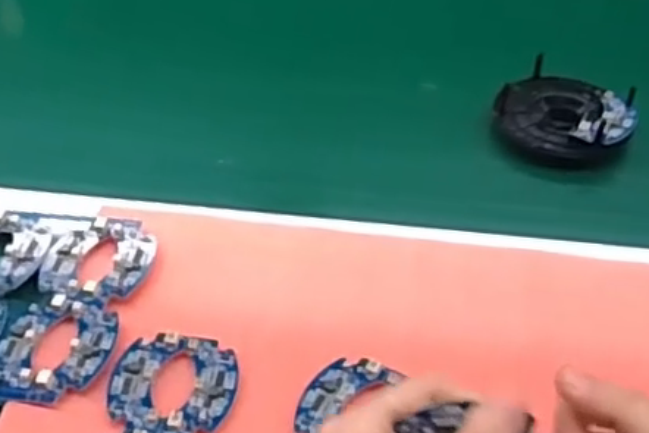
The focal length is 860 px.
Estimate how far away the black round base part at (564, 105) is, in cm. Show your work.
Edge pixels: (496, 94), (629, 141)
Actual span ~ 10.9 cm
Span in the image = sqrt((629 - 496)**2 + (141 - 94)**2) = 141 px
Distance = focal length * actual span / span in the image = 860 * 10.9 / 141 = 66.5 cm
